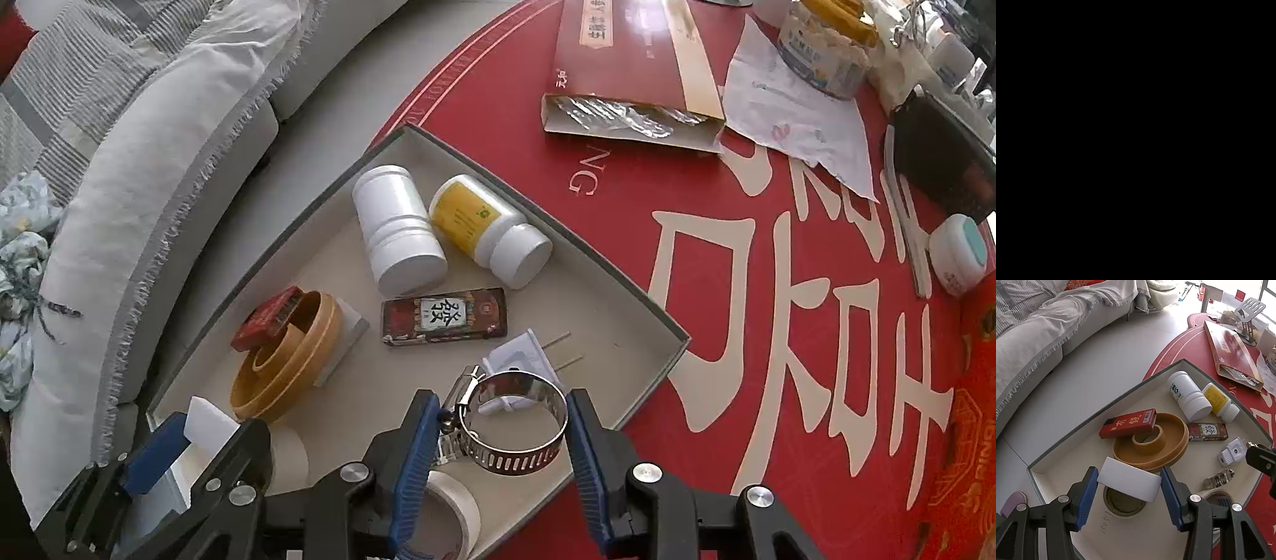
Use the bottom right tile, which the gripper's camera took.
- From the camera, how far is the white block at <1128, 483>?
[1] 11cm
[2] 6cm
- [1]
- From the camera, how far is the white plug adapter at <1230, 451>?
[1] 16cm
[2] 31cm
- [1]
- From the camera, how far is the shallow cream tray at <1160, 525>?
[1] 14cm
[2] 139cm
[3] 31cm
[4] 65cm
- [1]
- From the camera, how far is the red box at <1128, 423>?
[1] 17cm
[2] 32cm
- [1]
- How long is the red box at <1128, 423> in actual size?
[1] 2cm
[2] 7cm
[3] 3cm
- [2]
